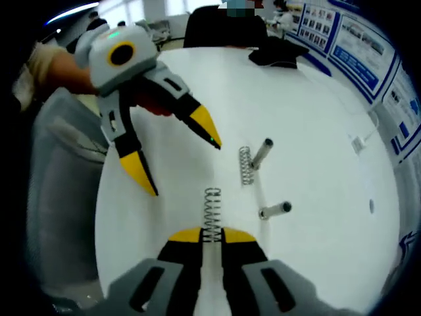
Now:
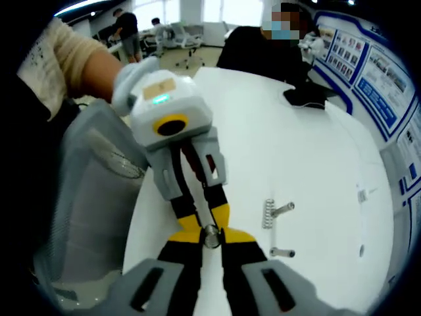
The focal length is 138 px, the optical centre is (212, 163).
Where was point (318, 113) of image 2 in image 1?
[290, 72]
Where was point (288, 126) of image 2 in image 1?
[256, 82]
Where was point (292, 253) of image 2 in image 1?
[286, 205]
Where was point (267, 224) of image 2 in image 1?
[246, 177]
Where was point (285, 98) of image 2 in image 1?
[251, 60]
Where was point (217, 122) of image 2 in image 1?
hidden
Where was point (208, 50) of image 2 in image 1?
[176, 42]
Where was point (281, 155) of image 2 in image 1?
[251, 106]
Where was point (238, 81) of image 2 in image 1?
[200, 54]
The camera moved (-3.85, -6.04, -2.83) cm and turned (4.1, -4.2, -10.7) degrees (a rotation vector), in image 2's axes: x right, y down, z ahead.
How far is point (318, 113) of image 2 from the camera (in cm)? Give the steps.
Same point in image 1: (290, 72)
Lens distortion: too large to triangulate
Depth by eye ~ 40.5 cm
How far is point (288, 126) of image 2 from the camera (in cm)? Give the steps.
Same point in image 1: (256, 82)
Lens distortion: too large to triangulate
Depth by eye ~ 33.9 cm
